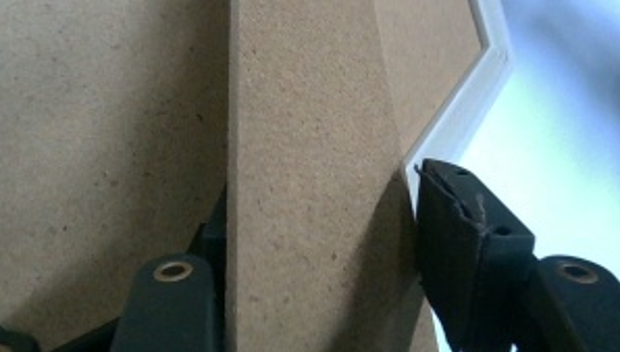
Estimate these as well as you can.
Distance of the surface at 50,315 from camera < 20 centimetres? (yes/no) yes
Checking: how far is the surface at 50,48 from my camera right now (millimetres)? approximately 137 millimetres
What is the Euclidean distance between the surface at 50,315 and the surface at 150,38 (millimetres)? approximately 95 millimetres
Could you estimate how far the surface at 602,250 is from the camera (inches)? approximately 9.2 inches
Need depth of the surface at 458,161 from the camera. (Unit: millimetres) approximately 211 millimetres
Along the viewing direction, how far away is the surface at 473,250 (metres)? approximately 0.073 metres
